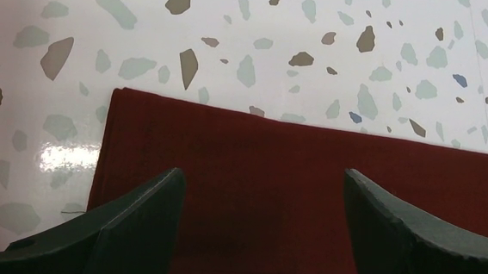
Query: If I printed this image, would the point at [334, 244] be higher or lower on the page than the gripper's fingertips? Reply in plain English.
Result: In the image, the point at [334, 244] appears lower than the gripper's fingertips.
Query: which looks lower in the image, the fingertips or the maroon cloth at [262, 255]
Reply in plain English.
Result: The maroon cloth at [262, 255] is lower in the image.
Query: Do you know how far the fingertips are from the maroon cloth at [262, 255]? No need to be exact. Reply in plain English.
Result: About 77mm straight-line.
